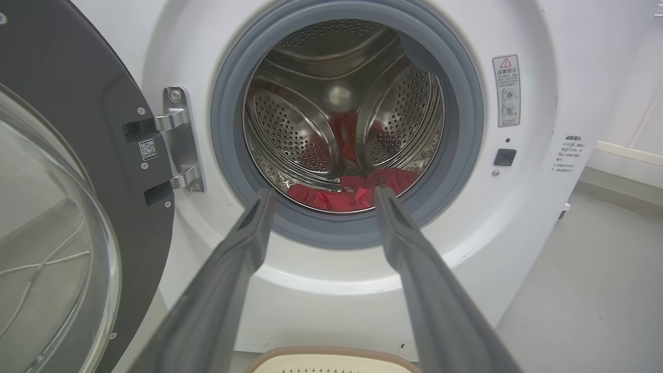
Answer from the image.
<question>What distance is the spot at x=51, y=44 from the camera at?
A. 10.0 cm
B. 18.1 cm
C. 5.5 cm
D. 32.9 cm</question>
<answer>B</answer>
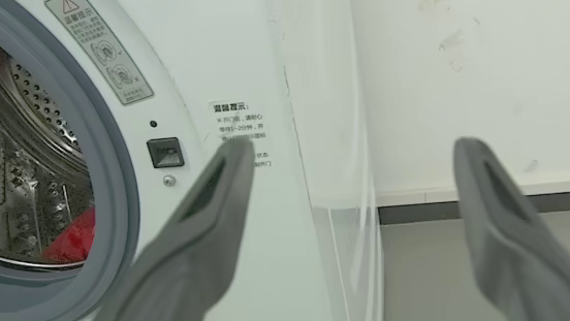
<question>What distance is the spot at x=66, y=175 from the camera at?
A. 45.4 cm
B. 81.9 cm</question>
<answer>B</answer>
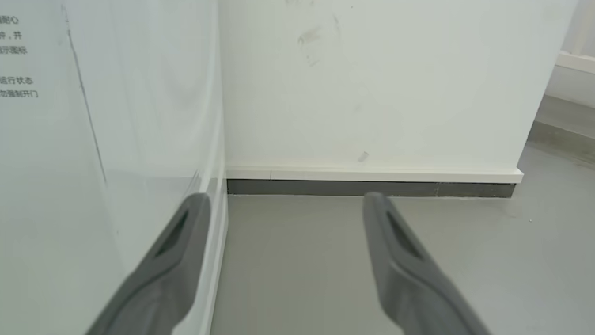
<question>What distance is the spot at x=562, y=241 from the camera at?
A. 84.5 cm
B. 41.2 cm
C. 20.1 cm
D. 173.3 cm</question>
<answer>A</answer>
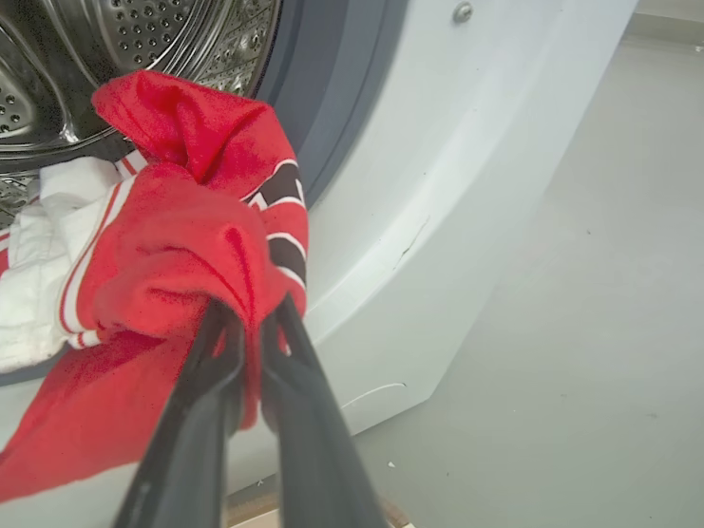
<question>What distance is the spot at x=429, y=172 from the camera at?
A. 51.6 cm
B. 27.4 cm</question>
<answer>B</answer>
